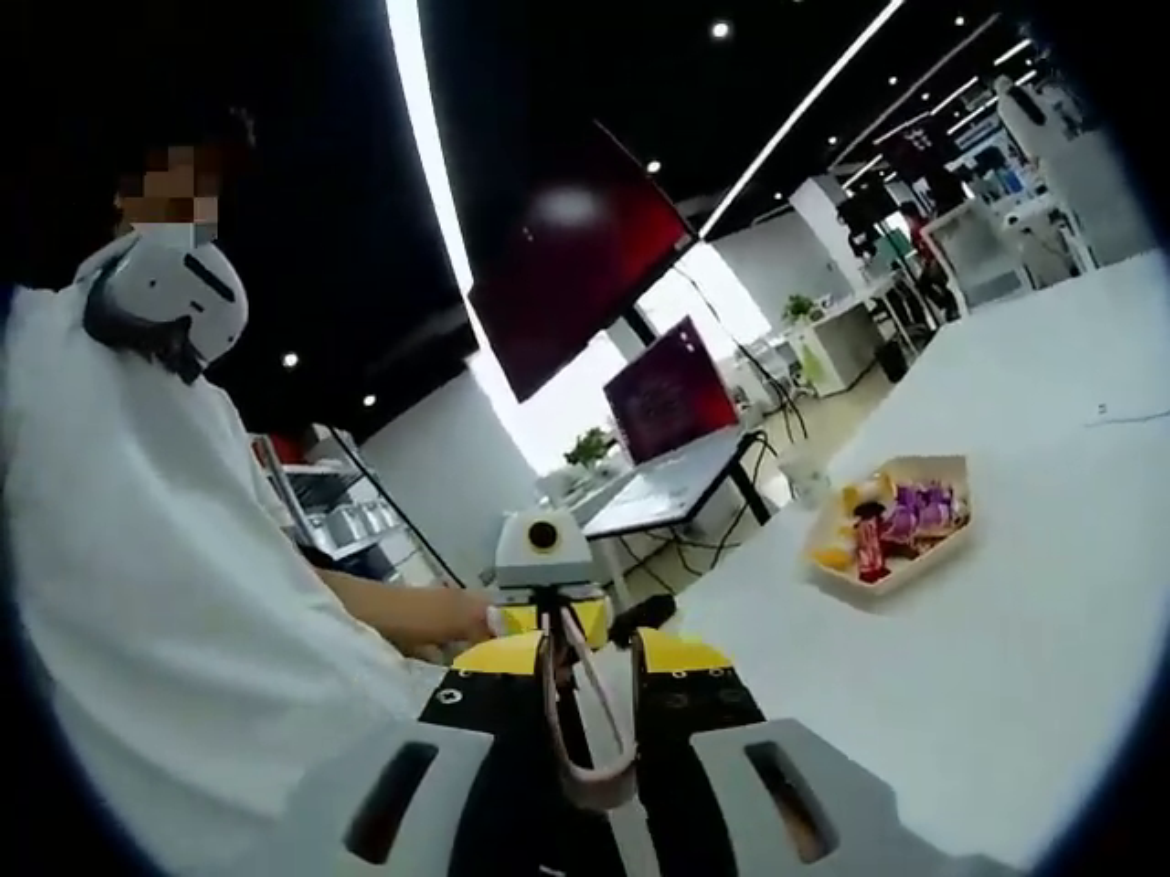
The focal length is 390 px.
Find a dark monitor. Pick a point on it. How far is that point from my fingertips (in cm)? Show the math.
Where the fingertips would meet: pixel (623, 610), depth ≈ 12.8 cm
Dark monitor: pixel (668, 397), depth ≈ 79.6 cm
Ahead = object depth - fingertip depth = 79.6 - 12.8 = 66.8 cm
Right of the fingertips ≈ 15.0 cm
Down from the fingertips ≈ -17.1 cm
Total distance = √(ahead² + right² + down²) = √(66.8² + 15.0² + (-17.1)²) = 70.6 cm
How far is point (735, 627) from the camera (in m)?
0.373
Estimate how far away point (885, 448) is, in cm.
47.4
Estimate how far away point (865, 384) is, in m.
2.998
